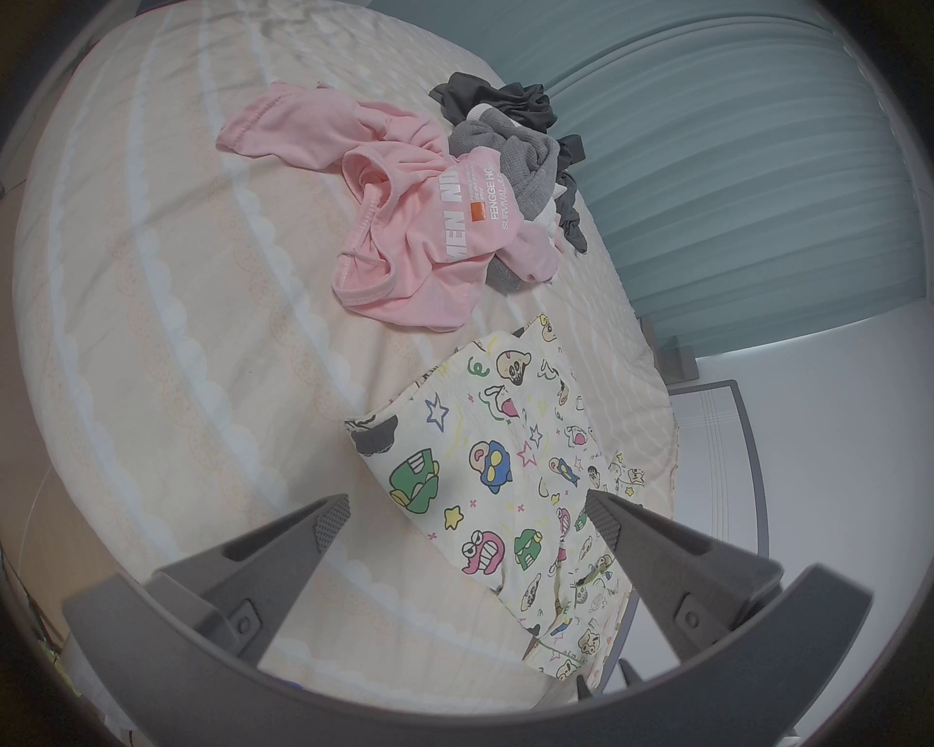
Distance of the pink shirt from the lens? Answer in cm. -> 20 centimeters.
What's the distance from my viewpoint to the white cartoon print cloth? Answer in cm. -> 22 centimeters.
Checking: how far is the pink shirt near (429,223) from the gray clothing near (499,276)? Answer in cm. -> 10 centimeters.
